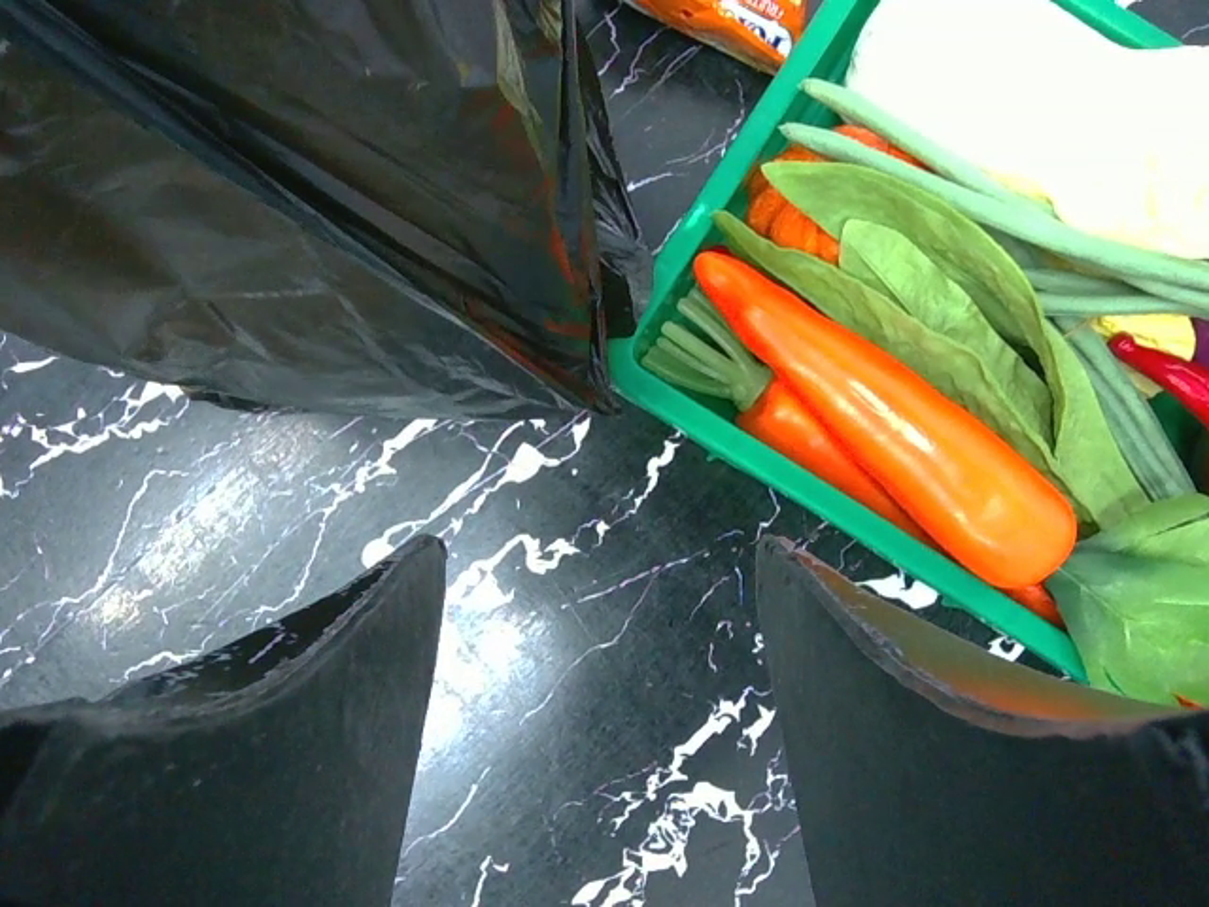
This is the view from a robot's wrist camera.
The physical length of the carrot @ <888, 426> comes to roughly 17.4 centimetres.
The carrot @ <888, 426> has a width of 3.8 centimetres.
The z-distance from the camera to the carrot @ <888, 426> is 27.2 centimetres.
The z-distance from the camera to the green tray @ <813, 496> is 28.0 centimetres.
